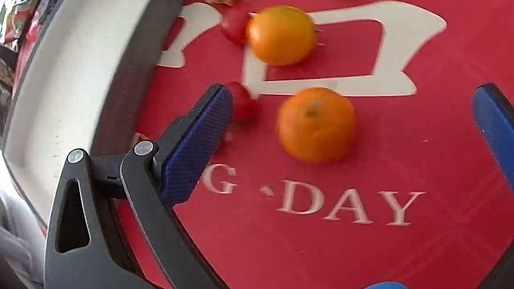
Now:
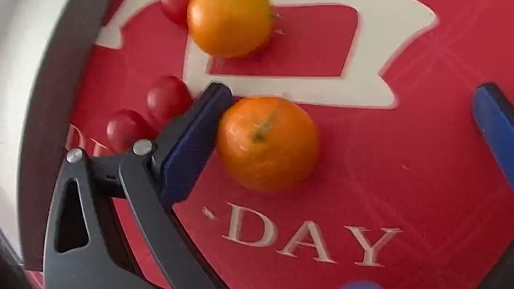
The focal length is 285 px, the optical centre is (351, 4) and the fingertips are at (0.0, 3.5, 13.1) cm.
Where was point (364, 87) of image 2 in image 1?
[390, 81]
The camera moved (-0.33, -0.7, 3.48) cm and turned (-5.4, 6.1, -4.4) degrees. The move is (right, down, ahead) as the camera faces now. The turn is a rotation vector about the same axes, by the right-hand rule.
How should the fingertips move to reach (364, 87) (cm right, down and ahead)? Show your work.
In image 1: (390, 81)
Lens distortion: small
With the camera's turn undone = (390, 81) rotated by (5.4, -6.1, 4.4) degrees = (354, 54)
Disparity in y = 54 − 87 = -33 px
Pixels from centre = 54 − 4 = 50 px
Depth = (focal length × move down − pixels from centre × move ahead) ÷ disparity = (285 × (-0.7) − 50 × 3.48) ÷ (-33) = (-199.5 − 174) ÷ (-33) = -373.5 ÷ (-33) = 11.3 cm
Right of the camera = (x − centre x) × depth ÷ focal length = (364 − 351) × 11.3 ÷ 285 = 0.5 cm
Down from the camera = (y − centre y) × depth ÷ focal length = (87 − 4) × 11.3 ÷ 285 = 3.3 cm
From the fingertips = (right, down, depth) − fingertips = (0.5, 3.3, 11.3) − (0.0, 3.5, 13.1) = (0.5, -0.2, -1.8) cm
Would the fingertips close on that exact spot? yes
